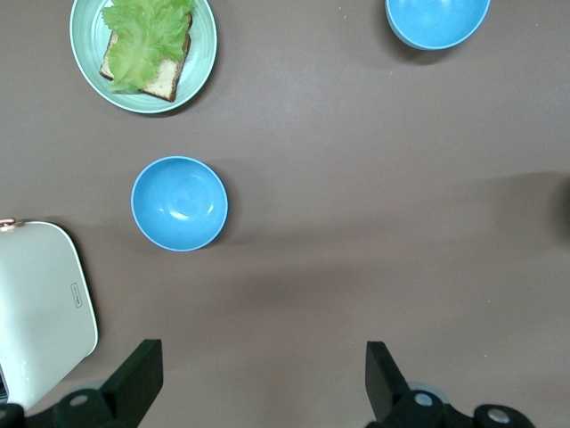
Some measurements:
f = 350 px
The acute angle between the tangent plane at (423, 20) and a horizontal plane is 7 deg.
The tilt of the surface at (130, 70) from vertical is 73 deg.
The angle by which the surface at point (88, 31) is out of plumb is 59 deg.
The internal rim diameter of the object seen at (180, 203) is 12.4 cm.
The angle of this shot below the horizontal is 80 deg.
